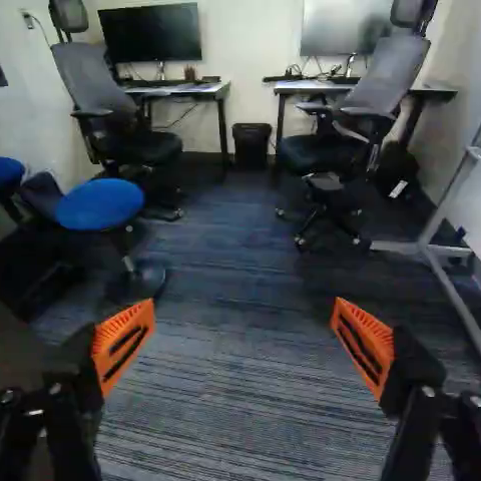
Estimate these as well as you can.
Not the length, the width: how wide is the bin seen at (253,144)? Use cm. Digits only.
31.8
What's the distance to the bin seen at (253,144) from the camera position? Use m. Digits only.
2.244
